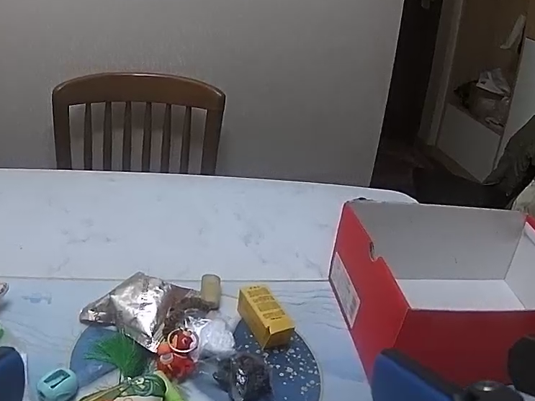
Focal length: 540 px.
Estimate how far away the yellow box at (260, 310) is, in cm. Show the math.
True size: about 7.9 cm
Edge pixels: (245, 286), (285, 347)
Size in pixels = sqrt((285 - 245)^2 + (347 - 286)^2) = 73 px
Depth = focal length * true size / size in pixels = 540 * 7.9 / 73 = 58.4 cm
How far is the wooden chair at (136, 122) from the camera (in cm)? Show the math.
True size: about 43.8 cm
Edge pixels: (52, 119), (221, 125)
Size in pixels = sqrt((221 - 52)^2 + (125 - 119)^2) = 169 px
Depth = focal length * true size / size in pixels = 540 * 43.8 / 169 = 140.0 cm
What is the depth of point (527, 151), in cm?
158.0
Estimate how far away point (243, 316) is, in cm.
57.9
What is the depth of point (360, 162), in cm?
166.9
